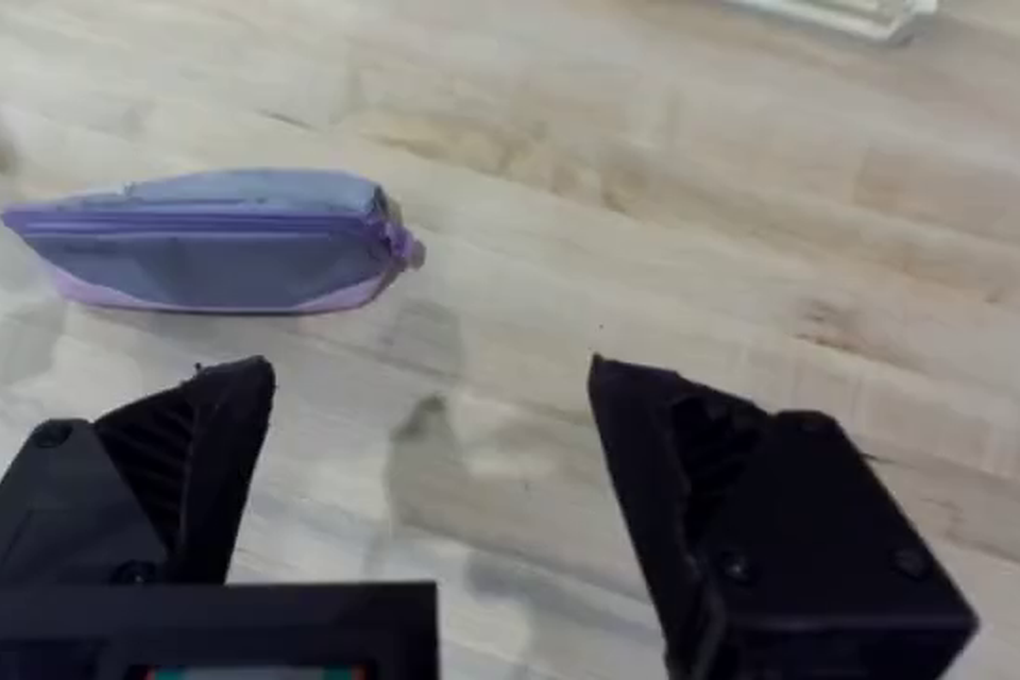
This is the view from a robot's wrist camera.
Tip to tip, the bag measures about 22.3 cm.
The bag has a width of 8.3 cm.
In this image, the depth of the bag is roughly 37.7 cm.
